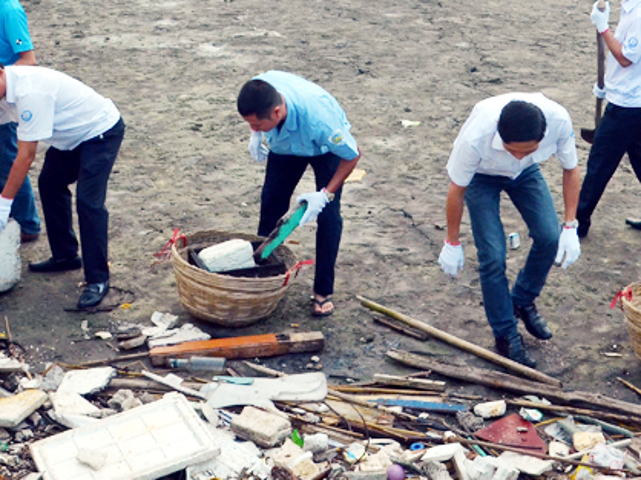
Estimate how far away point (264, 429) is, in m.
4.555
